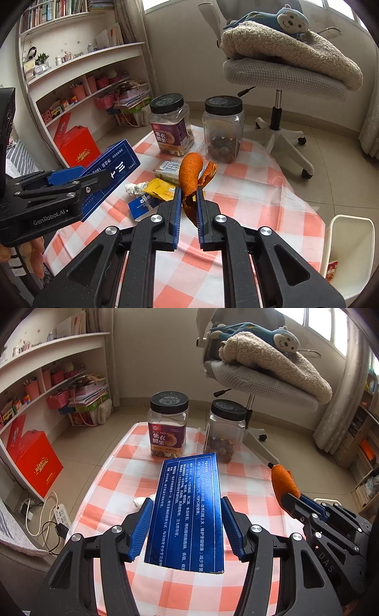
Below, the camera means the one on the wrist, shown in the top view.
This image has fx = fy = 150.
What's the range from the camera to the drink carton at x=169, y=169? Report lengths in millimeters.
~349 millimeters
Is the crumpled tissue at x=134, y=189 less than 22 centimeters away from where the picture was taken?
no
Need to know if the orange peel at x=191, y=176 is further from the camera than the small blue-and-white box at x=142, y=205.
no
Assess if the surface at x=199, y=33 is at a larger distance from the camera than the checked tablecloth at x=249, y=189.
yes
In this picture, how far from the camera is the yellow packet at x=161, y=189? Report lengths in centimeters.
~31.0 centimeters
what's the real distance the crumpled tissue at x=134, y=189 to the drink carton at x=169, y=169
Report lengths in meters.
~0.099 meters
